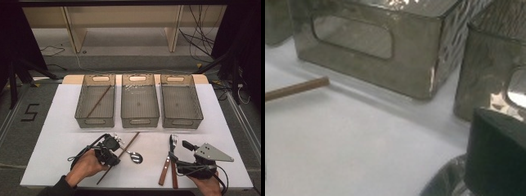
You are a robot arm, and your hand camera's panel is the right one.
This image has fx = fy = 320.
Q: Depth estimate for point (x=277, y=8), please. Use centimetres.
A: Roughly 32.9 centimetres
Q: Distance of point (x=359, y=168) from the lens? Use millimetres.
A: Roughly 223 millimetres
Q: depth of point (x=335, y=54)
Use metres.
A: Roughly 0.296 metres
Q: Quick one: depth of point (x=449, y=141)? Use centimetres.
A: Roughly 24.8 centimetres
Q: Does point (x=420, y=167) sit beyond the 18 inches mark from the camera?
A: No
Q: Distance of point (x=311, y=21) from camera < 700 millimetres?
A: Yes
